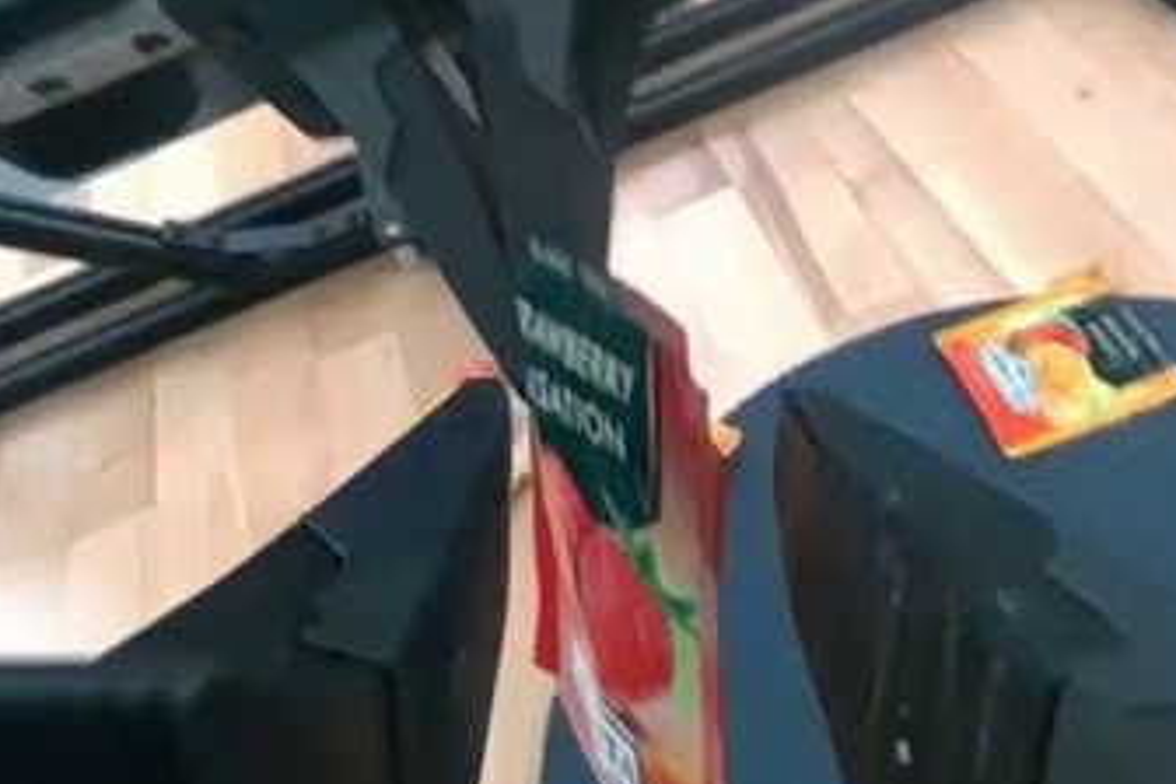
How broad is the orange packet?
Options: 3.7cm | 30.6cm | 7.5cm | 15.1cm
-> 7.5cm
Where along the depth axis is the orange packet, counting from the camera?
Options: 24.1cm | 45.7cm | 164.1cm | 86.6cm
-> 45.7cm
